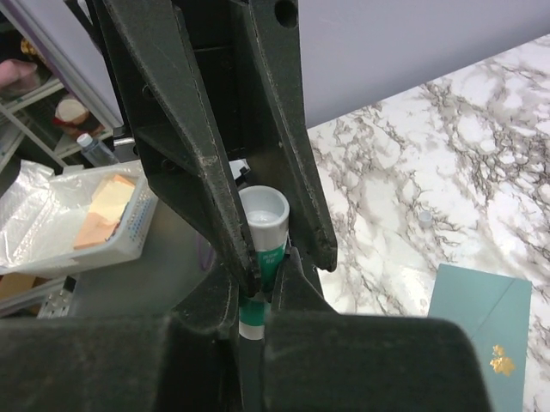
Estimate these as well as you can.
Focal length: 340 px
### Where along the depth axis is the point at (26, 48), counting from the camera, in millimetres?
Approximately 1840 mm.

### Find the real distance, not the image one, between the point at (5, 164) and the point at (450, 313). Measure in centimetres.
Approximately 265.8 cm.

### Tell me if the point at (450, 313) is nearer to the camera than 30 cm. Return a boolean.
False

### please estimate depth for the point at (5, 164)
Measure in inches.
Approximately 84.9 in.

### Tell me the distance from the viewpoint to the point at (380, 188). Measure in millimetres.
Approximately 621 mm.

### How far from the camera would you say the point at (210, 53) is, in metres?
Approximately 0.128 m.

